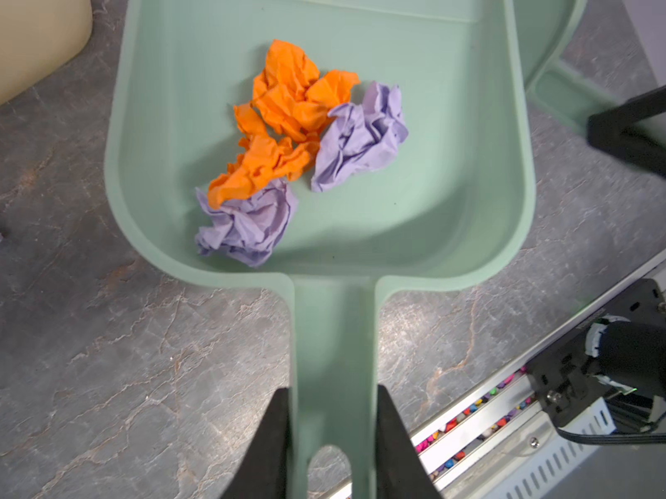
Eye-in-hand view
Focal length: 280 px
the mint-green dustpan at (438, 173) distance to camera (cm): 12.5
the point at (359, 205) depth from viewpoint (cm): 12.1
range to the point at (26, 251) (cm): 21.9
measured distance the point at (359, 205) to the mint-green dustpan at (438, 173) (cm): 3.8
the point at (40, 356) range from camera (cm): 21.8
